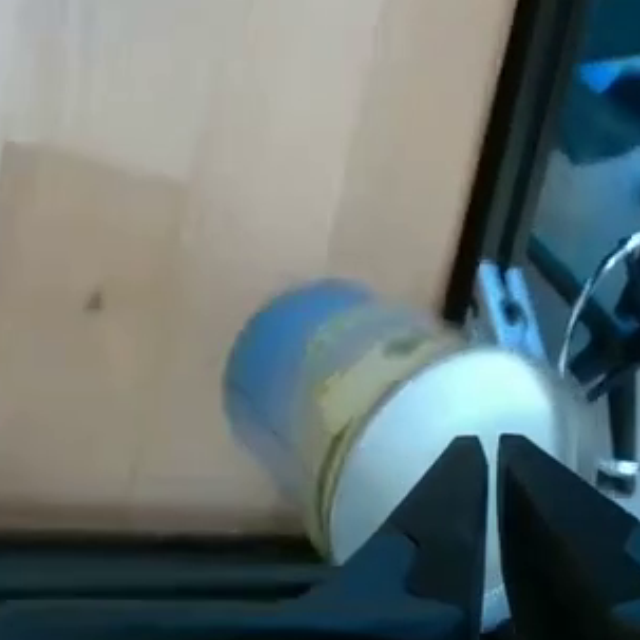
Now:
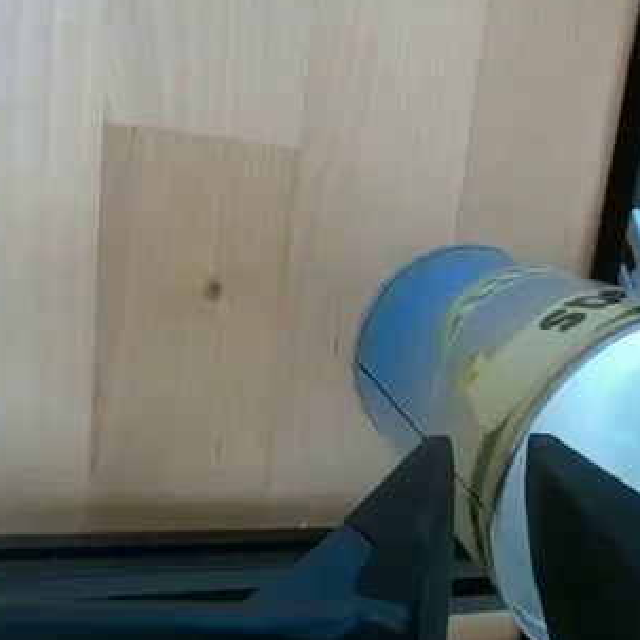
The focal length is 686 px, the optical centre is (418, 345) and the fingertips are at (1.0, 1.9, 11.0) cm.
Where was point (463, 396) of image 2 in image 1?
[316, 407]
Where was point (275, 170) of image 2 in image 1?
[164, 198]
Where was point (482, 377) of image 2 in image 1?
[332, 390]
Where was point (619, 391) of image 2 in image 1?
[442, 410]
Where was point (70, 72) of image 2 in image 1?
out of view
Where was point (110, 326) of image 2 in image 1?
out of view
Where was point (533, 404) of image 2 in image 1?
[367, 416]
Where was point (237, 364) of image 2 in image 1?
[112, 373]
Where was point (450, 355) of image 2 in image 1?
[310, 372]
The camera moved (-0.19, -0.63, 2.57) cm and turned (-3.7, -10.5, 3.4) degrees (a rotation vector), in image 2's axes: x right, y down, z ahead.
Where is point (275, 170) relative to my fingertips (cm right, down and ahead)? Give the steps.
Same point in image 1: (164, 198)
Lens distortion: small
Corrected for the turn = (164, 198) rotated by (3.7, 10.5, -3.4) degrees = (287, 171)
Shift in x = 287 - 275 = 12 px
Pixels from centre = 287 - 418 = -131 px
Depth = (focal length * move right - pixels from centre * move ahead) / shift = (686 * (-0.19) - (-131) * 2.57) / 12 = (-130.34 - (-336.67)) / 12 = 206.33 / 12 = 17.2 cm
Right of the camera = (x - centre x) * depth / focal length = (275 - 418) * 17.2 / 686 = -3.6 cm
Down from the camera = (y - centre y) * depth / focal length = (170 - 345) * 17.2 / 686 = -4.4 cm
From the fingertips = (right, down, depth) - fingertips = (-3.6, -4.4, 17.2) - (1.0, 1.9, 11.0) = (-4.6, -6.3, 6.2) cm
Would closing now pinch that exact spot? no
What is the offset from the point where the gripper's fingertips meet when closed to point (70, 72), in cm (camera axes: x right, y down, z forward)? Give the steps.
Same point in image 1: out of view, so can't triangulate
Depth by eye ~ 15.9 cm
Right of the camera = (x - centre x) * depth / focal length = (70 - 418) * 15.9 / 686 = -8.1 cm
Down from the camera = (y - centre y) * depth / focal length = (72 - 345) * 15.9 / 686 = -6.3 cm
From the fingertips = (right, down, depth) - fingertips = (-8.1, -6.3, 15.9) - (1.0, 1.9, 11.0) = (-9.1, -8.2, 4.9) cm
Would closing now pinch that exact spot? no
